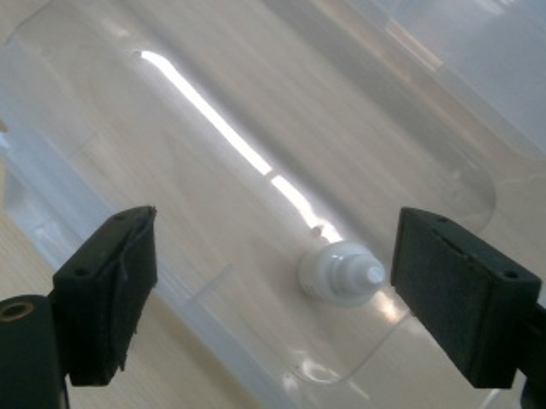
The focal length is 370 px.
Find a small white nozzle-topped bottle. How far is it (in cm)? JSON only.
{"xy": [340, 275], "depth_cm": 21.9}
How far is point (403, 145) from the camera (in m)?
0.233
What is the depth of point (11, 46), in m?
0.242
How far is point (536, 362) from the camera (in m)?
0.066
